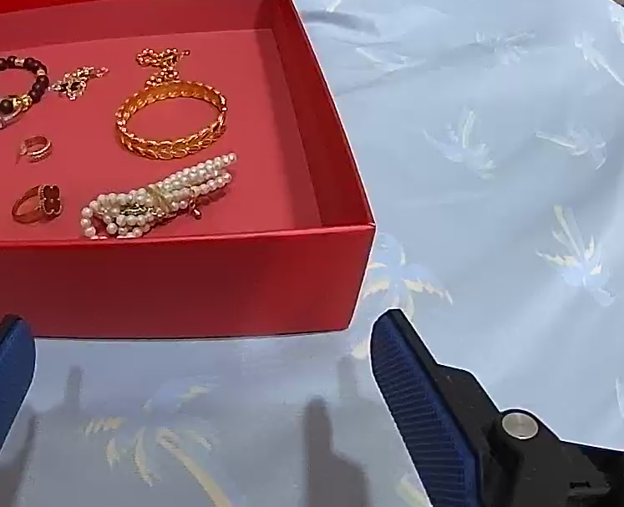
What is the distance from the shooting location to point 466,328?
17.9cm

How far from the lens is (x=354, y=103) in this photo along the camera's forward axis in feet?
0.875

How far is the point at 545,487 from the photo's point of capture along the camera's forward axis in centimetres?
6.5

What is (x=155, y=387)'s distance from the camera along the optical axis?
0.154 meters

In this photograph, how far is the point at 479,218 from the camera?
0.723 feet

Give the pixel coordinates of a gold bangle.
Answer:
(170, 125)

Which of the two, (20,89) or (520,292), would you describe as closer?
(520,292)

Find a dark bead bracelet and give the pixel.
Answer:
(3,87)

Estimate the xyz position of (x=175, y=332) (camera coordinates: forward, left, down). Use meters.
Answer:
(0.163, 0.043, 0.026)

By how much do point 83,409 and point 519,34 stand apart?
1.127 feet

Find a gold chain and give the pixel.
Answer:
(164,62)

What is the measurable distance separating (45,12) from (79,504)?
0.995 feet

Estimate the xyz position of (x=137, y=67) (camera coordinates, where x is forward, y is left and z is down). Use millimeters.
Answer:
(286, 104, -113)

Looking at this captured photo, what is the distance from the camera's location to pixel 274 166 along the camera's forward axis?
23.2cm

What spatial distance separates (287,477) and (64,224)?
0.136m

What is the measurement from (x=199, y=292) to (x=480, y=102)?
21.0 cm

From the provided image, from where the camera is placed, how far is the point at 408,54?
11.98 inches

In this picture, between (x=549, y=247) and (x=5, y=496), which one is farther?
(x=549, y=247)

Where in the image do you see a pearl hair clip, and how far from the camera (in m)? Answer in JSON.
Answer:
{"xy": [159, 197], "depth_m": 0.195}

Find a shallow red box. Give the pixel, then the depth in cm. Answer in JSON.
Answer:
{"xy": [67, 286], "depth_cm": 13.9}

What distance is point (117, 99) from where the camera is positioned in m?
0.263

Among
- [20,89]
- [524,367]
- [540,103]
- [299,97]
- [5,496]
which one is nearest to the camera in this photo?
[5,496]
